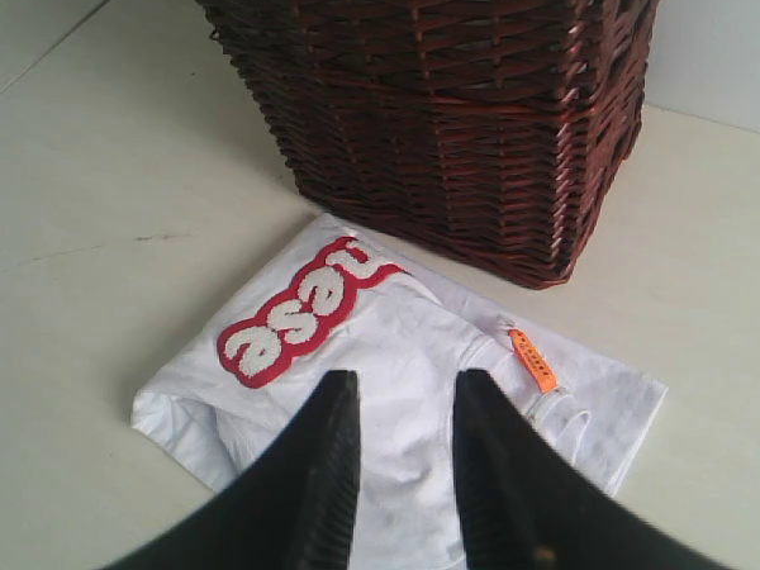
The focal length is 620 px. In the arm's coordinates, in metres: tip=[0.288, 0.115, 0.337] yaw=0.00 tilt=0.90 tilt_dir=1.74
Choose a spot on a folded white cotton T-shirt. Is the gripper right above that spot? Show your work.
Folded white cotton T-shirt: pixel (394, 328)
Where the gripper would land: (498, 555)
Gap right in the picture ≈ -0.072 m
Gap up in the picture ≈ 0.164 m
Picture right, in the arm's axes = (cos(yaw), sin(yaw)) = (cos(0.00), sin(0.00)) = (1.000, 0.000)
Picture up, in the arm's axes = (-sin(yaw), cos(yaw)) = (0.000, 1.000)
Move = gap right × picture right + gap up × picture up = -0.072 × (1.000, 0.000) + 0.164 × (0.000, 1.000) = (-0.072, 0.164) m
Target = tip + move = (0.288, 0.115) + (-0.072, 0.164) = (0.216, 0.279) m
Distance to move = √((-0.072)² + 0.164²) = 0.179 m
Lined up (within 0.02 m)? 0.179 ≥ 0.02, so no
